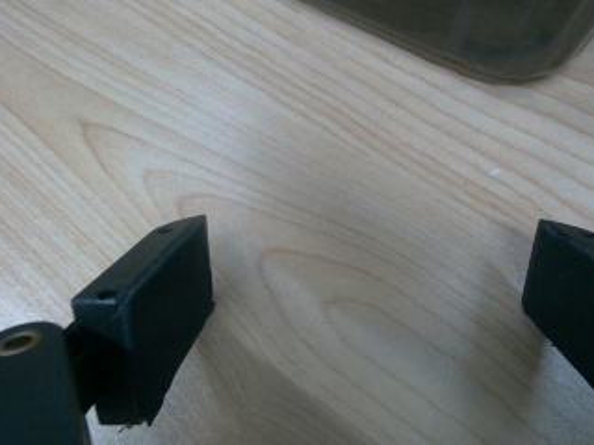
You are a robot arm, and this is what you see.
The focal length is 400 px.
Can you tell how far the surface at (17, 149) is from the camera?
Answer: 132 millimetres
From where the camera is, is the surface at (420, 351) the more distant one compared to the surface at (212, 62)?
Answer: no
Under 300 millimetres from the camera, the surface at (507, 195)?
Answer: yes
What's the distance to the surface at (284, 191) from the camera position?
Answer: 117 millimetres
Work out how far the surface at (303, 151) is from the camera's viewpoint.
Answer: 124 millimetres
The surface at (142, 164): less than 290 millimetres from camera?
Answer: yes
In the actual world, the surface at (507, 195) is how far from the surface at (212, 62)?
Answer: 108 millimetres
